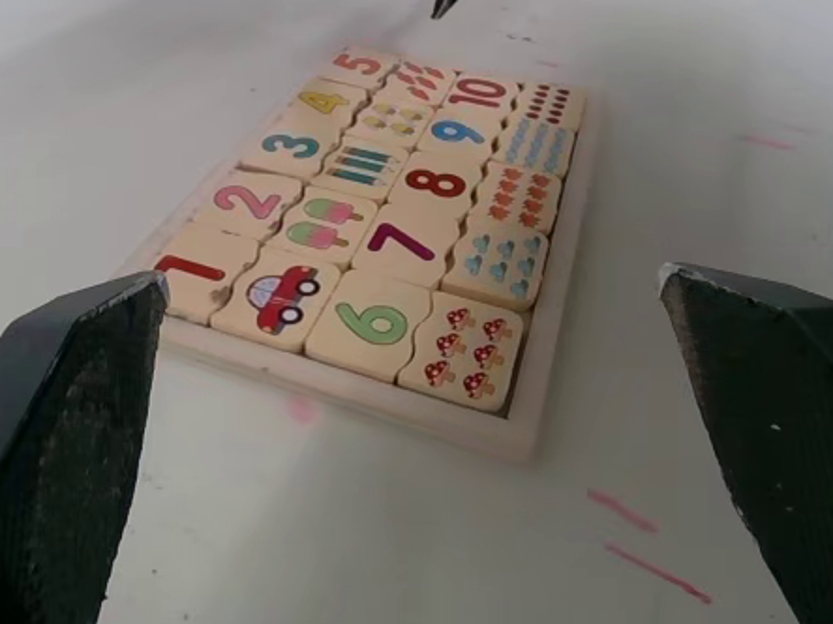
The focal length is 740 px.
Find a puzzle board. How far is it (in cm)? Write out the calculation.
Pixel: (370, 259)
Endpoints: (186, 201), (567, 278)
Apparent span = √((567 − 186)² + (278 − 201)²) = 389 px
Real span ≈ 12.6 cm
Depth = focal length × real span ÷ apparent span = 740 × 12.6 ÷ 389 = 24.0 cm
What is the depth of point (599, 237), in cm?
24.9
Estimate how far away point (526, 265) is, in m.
0.229
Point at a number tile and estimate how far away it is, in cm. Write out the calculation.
Pixel: (374, 312)
Endpoints: (327, 306), (412, 340)
Apparent span = √((412 − 327)² + (340 − 306)²) = 92 px
Real span ≈ 2.6 cm
Depth = focal length × real span ÷ apparent span = 740 × 2.6 ÷ 92 = 20.9 cm
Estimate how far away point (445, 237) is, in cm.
23.8
